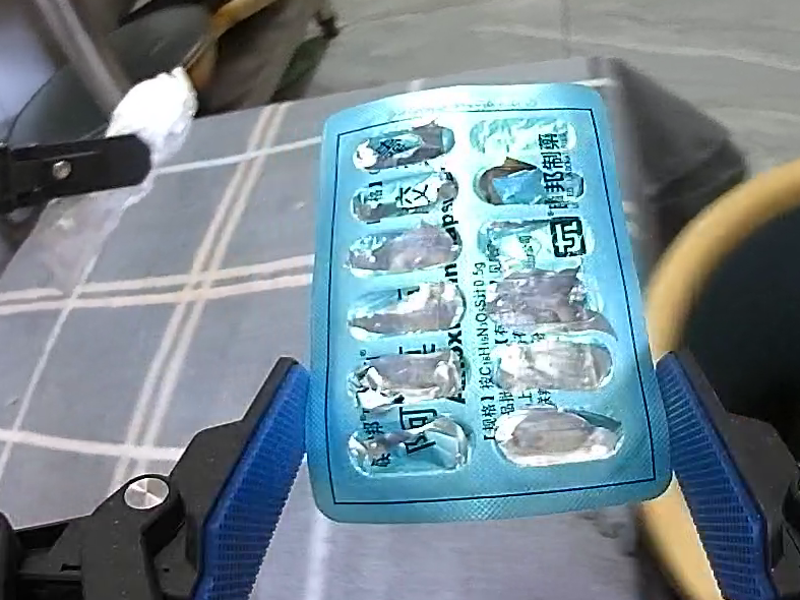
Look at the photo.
Operator: What would you say the width of the empty blue blister pack is?
Robot: 0.066 m.
Operator: From the camera, how far is the empty blue blister pack?
Robot: 0.120 m.
